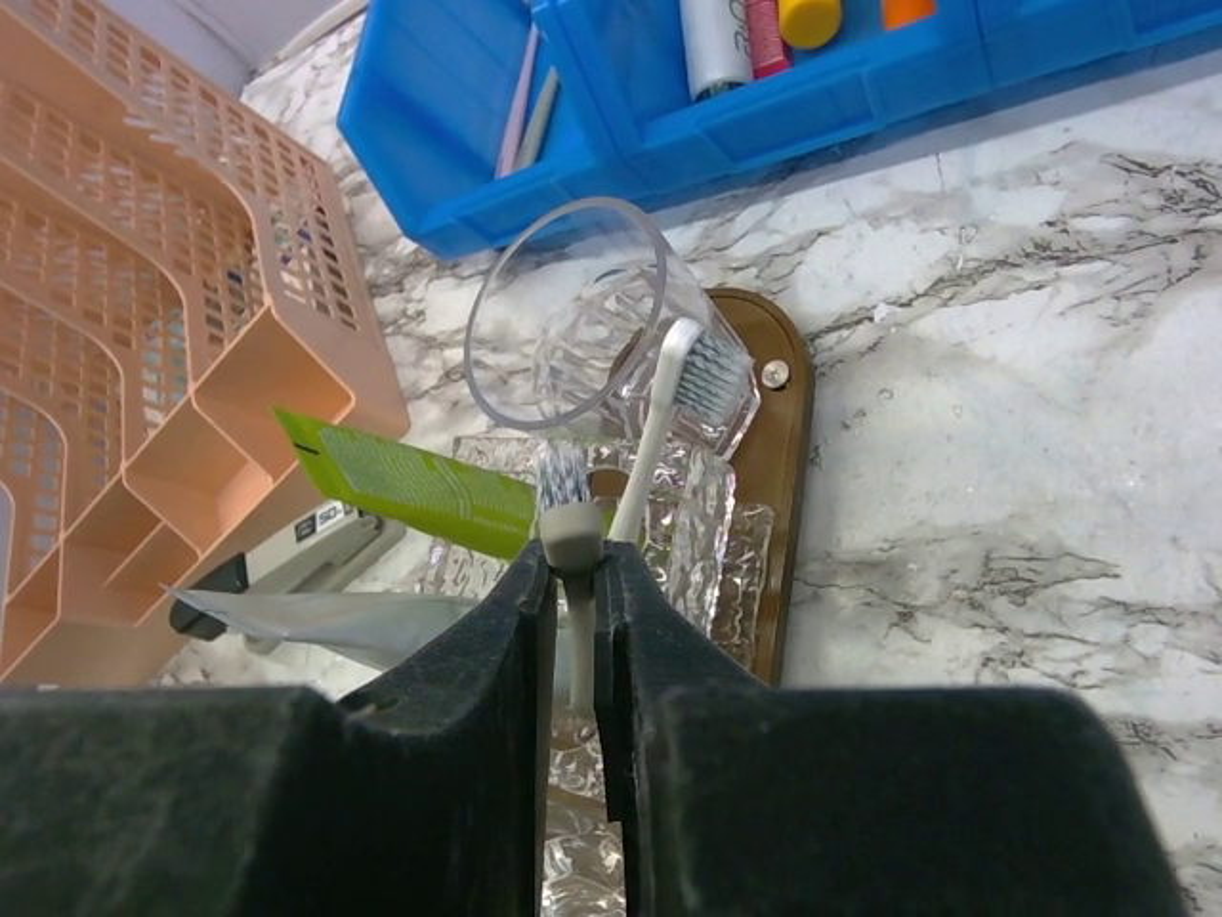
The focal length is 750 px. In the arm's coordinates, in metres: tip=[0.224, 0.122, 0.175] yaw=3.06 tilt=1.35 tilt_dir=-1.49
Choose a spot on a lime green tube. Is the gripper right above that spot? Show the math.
Lime green tube: at (464, 505)
Going straight down, the gripper lands at: (853, 659)
Error right in the picture ≈ -0.064 m
Error up in the picture ≈ 0.034 m
Picture right, in the arm's axes = (cos(yaw), sin(yaw)) = (cos(3.06), sin(3.06)) = (-0.997, 0.082)
Picture up, in the arm's axes = (-sin(yaw), cos(yaw)) = (-0.082, -0.997)
Move = error right · picture right + error up · picture up = -0.064 · (-0.997, 0.082) + 0.034 · (-0.082, -0.997) = (0.061, -0.039) m
Goal = tip + move = (0.224, 0.122) + (0.061, -0.039) = (0.285, 0.083) m
Length of the move = √(0.061² + (-0.039)²) = 0.072 m
Lined up (within 0.02 m)? 0.072 ≥ 0.02, so no
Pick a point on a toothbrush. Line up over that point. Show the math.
Toothbrush: at (701, 377)
Going straight down, the gripper lands at: (853, 659)
Error right in the picture ≈ -0.015 m
Error up in the picture ≈ 0.087 m
Picture right, in the arm's axes = (cos(yaw), sin(yaw)) = (cos(3.06), sin(3.06)) = (-0.997, 0.082)
Picture up, in the arm's axes = (-sin(yaw), cos(yaw)) = (-0.082, -0.997)
Move = error right · picture right + error up · picture up = -0.015 · (-0.997, 0.082) + 0.087 · (-0.082, -0.997) = (0.008, -0.088) m
Goal = tip + move = (0.224, 0.122) + (0.008, -0.088) = (0.232, 0.034) m
Length of the move = √(0.008² + (-0.088)²) = 0.088 m
Already lined up (within 0.02 m)? 0.088 ≥ 0.02, so no
